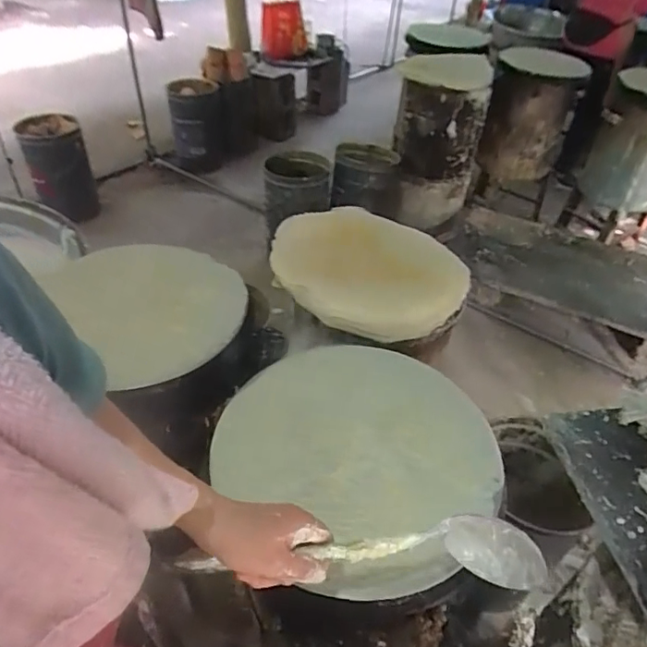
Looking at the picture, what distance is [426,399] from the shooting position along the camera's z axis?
2.593ft

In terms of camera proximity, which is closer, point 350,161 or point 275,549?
point 275,549

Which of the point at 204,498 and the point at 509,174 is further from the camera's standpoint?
the point at 509,174

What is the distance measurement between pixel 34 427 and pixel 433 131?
2.22 m

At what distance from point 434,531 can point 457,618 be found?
0.99m

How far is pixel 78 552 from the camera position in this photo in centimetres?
23.0

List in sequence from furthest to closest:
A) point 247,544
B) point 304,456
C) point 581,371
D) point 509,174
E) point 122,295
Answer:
point 509,174
point 581,371
point 122,295
point 304,456
point 247,544

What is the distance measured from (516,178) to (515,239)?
50.8 centimetres

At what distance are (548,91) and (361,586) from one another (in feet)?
7.21

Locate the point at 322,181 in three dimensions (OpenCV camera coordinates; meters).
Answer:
(-0.006, -0.616, 2.249)

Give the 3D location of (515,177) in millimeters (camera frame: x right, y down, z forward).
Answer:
(955, -729, 2578)

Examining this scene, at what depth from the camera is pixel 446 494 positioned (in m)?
0.66

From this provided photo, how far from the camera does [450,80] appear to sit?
7.813 ft

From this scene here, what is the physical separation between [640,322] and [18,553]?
210.6cm

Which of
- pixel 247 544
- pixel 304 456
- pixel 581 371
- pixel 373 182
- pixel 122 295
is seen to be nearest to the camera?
pixel 247 544

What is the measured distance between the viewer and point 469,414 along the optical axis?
2.529ft

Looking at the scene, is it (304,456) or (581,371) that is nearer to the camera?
(304,456)

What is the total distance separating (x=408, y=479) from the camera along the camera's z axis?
682 millimetres

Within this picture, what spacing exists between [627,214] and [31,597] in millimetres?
2797

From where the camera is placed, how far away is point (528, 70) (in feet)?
7.00

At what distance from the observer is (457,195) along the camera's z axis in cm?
242.1

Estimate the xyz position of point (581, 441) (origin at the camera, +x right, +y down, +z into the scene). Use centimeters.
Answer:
(37.5, 17.1, 75.1)

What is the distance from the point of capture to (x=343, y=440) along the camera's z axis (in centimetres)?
71.6
